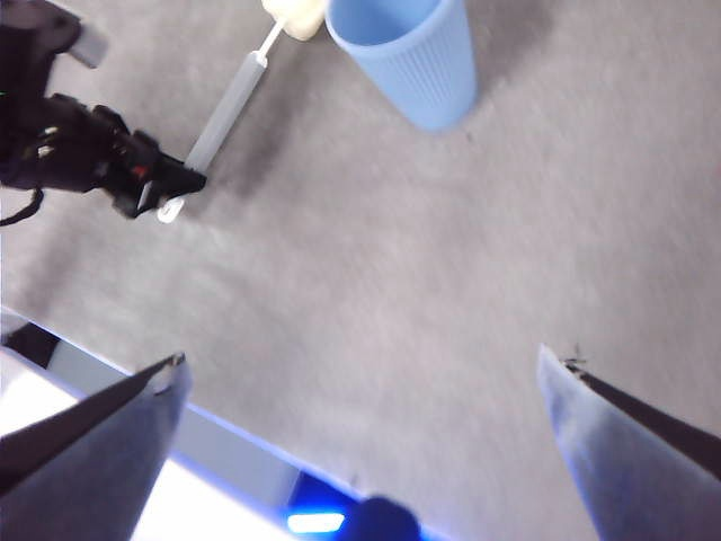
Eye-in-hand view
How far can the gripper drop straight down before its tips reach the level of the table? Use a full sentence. The fingertips are 198 mm off the table.
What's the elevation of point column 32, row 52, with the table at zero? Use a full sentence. Measured up from the table, point column 32, row 52 is at 177 mm.
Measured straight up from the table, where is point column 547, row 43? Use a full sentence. Point column 547, row 43 is 0 mm above the table.
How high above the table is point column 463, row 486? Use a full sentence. Measured up from the table, point column 463, row 486 is at 0 mm.
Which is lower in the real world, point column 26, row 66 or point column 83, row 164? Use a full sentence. The one that's lower is point column 83, row 164.
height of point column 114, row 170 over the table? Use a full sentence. Point column 114, row 170 is 88 mm above the table.
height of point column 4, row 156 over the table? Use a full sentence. Relative to the table, the height of point column 4, row 156 is 160 mm.
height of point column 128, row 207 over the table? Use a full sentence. Measured up from the table, point column 128, row 207 is at 64 mm.
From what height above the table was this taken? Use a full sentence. The lens's height over the table is 323 mm.
